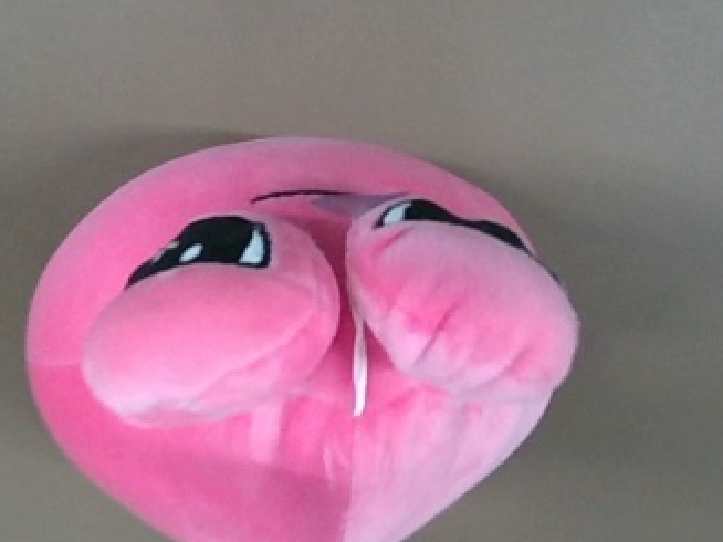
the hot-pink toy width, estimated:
17.1 centimeters.
